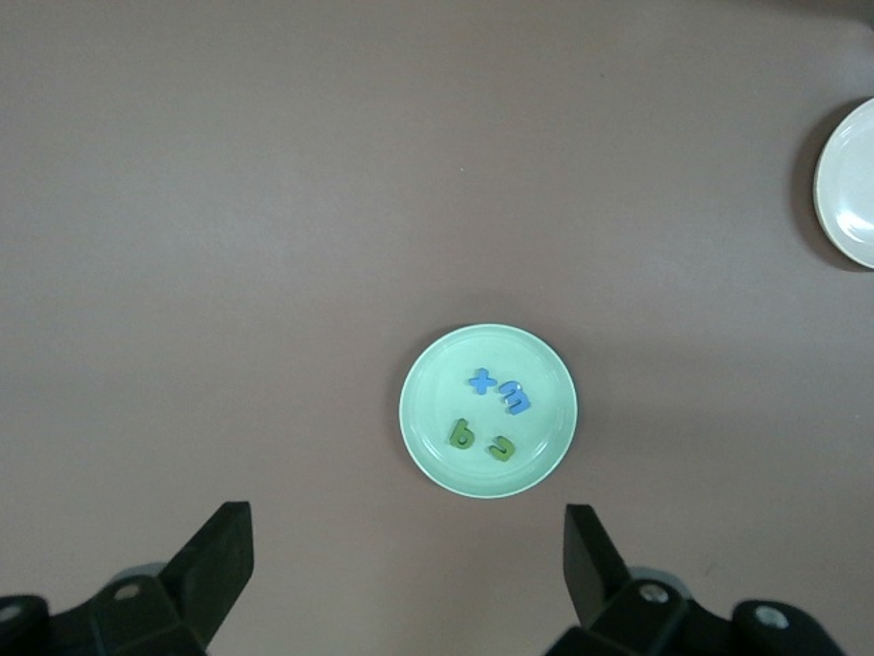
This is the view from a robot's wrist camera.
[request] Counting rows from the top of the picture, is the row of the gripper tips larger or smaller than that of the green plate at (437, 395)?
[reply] larger
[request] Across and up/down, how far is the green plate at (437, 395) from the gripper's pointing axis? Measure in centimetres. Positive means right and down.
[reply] (0.5, 4.8)
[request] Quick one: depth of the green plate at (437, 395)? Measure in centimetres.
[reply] 61.3
